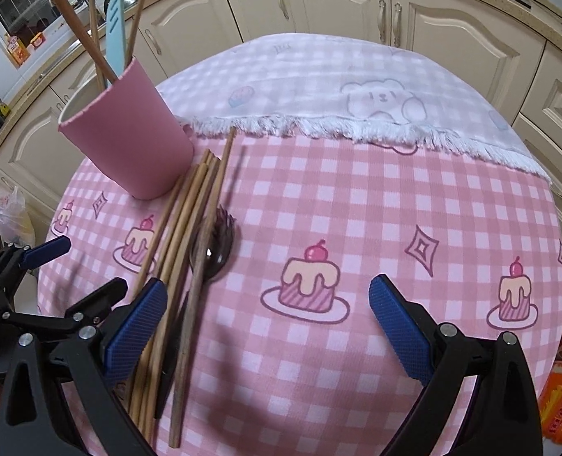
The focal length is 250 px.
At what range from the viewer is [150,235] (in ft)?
0.65

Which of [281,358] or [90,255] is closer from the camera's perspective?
[281,358]

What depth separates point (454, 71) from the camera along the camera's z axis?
1.453 ft

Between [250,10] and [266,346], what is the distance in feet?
3.92

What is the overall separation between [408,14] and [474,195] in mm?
595

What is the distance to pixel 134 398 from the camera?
0.430 ft

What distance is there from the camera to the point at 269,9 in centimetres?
72.1

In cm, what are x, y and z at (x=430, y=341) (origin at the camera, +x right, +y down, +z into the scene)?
(5.0, 3.9, 6.8)

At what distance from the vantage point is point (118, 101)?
0.422ft

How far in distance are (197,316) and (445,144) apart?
0.770 feet

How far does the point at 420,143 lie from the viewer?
0.581ft

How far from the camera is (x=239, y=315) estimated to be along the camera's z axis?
0.515 ft

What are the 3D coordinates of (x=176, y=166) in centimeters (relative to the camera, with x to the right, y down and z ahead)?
(-9.1, -5.3, 20.4)

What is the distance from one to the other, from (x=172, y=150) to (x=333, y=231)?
5.75 inches

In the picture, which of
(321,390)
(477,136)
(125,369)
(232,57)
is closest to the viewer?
(125,369)

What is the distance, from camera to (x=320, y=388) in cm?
12.9

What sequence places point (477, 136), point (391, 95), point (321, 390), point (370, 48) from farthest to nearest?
point (370, 48) > point (391, 95) > point (477, 136) > point (321, 390)

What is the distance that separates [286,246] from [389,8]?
2.283 feet

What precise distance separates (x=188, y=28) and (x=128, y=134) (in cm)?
108.1

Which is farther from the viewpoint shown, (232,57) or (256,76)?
(232,57)

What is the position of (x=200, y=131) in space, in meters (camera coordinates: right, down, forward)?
(-0.079, -0.094, 0.227)

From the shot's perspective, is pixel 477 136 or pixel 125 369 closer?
pixel 125 369

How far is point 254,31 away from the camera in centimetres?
90.6
